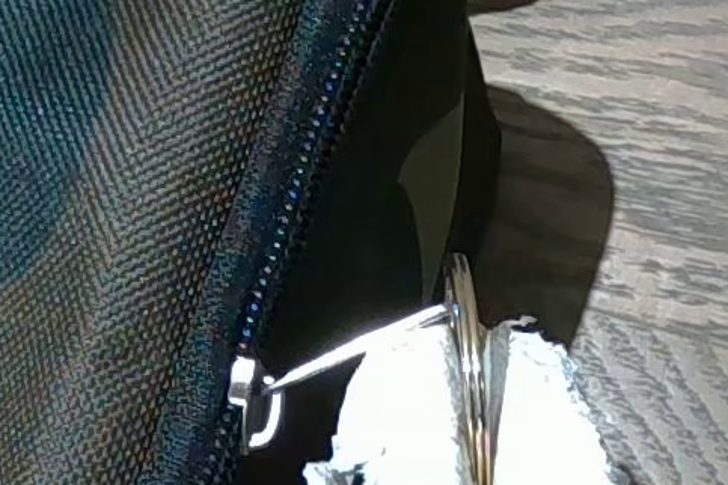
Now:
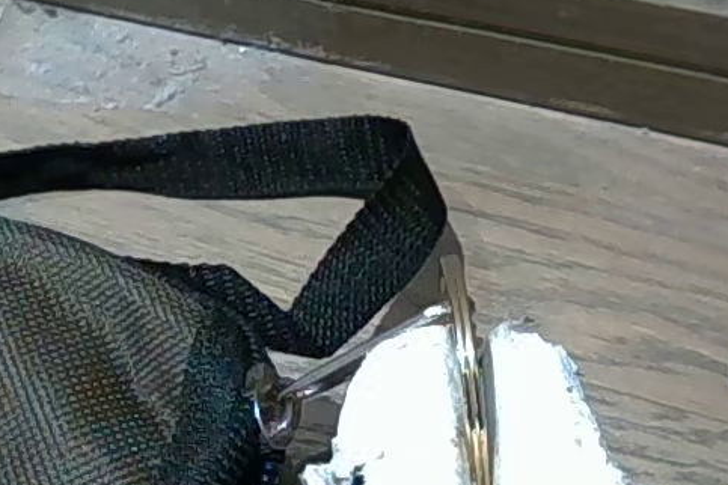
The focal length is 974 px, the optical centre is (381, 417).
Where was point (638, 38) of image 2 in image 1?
out of view
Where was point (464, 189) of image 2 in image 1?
out of view
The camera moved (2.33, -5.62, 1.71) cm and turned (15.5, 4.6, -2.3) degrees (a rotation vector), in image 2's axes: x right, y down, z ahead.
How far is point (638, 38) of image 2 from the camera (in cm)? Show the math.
Match in image 1: out of view, so can't triangulate
Estimated depth ≈ 30.2 cm
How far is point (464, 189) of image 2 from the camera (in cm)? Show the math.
Match in image 1: out of view, so can't triangulate
Estimated depth ≈ 33.4 cm
